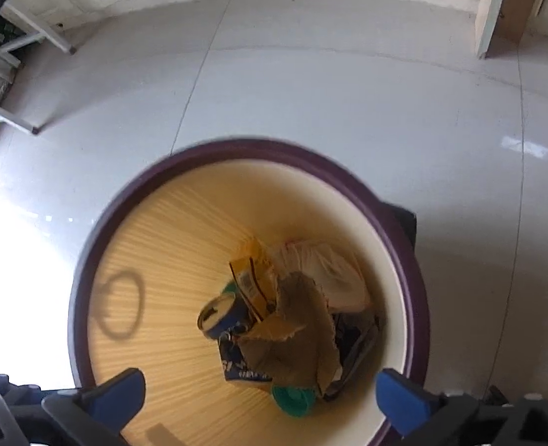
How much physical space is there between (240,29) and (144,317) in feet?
2.80

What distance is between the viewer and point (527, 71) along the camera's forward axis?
67.5 cm

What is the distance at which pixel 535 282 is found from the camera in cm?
58.2

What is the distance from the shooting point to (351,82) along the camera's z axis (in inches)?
30.68

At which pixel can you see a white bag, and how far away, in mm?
(331, 269), 368 mm

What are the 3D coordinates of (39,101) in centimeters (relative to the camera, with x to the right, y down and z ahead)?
(-83.8, -47.9, 110.5)

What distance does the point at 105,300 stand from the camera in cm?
26.3

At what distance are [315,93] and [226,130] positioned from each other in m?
0.22

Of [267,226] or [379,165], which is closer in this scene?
[267,226]

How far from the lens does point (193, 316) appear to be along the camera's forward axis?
0.39 m

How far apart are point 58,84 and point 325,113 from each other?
0.95 meters

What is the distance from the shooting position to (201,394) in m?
0.34

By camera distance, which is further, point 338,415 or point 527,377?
point 527,377

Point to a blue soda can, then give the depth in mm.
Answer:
(220, 316), 367 mm

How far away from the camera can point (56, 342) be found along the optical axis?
0.85m

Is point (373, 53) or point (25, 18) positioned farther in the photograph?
point (25, 18)

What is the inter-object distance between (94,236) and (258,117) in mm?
627

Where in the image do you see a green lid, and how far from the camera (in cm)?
(296,398), 36.6 cm

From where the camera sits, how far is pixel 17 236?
38.59 inches

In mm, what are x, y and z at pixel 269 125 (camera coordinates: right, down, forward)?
(-10, -217, 807)
